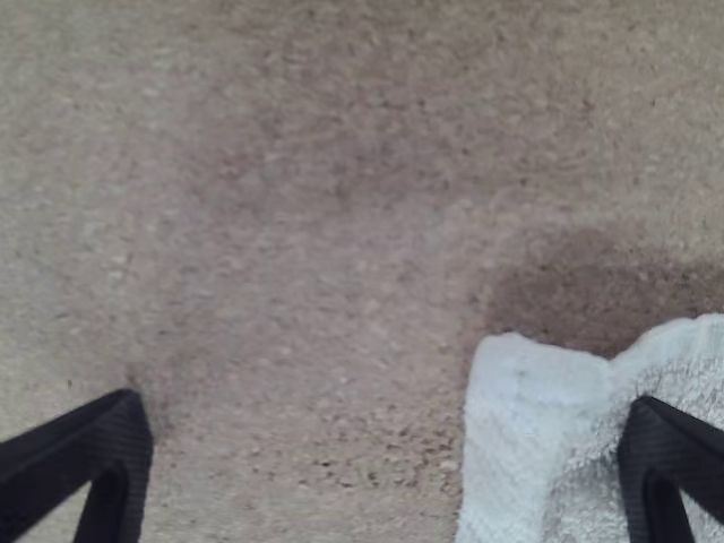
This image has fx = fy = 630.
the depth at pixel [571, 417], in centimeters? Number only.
10.7
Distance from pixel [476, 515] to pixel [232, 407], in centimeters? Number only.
4.8
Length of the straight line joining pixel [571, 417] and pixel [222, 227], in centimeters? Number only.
6.9
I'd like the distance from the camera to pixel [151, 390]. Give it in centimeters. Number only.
10.1
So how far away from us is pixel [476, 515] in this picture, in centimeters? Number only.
10.7
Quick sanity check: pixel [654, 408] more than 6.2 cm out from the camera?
yes
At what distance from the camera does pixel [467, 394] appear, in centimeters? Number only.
10.1
